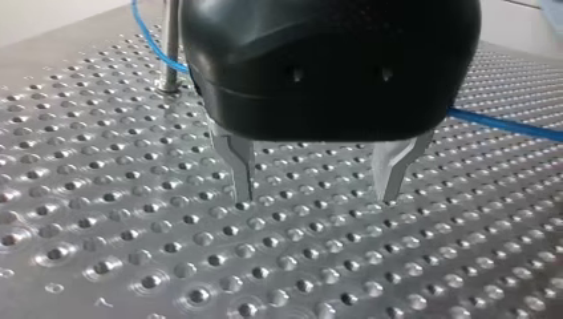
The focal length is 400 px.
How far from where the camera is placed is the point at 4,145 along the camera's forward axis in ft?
0.696

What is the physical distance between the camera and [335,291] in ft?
0.577

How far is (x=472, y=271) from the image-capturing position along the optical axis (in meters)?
0.204

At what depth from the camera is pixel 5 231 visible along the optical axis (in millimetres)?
167

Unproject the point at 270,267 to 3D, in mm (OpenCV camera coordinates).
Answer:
(-7, 43, 180)

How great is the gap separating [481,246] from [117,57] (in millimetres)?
301

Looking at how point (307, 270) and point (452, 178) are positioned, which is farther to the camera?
point (452, 178)

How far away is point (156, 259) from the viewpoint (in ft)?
0.560

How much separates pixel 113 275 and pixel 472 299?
0.158 metres

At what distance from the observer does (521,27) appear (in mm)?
1053

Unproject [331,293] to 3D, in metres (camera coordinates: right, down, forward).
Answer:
(0.020, 0.052, 0.175)

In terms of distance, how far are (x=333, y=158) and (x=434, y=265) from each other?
3.79 inches

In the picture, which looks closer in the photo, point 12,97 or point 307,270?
point 307,270

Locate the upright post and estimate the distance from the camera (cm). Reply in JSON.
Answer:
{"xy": [171, 45], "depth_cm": 28.5}

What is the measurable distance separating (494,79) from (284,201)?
16.04 inches

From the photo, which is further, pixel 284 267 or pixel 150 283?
pixel 284 267

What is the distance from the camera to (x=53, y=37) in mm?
342

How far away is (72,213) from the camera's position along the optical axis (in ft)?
0.598
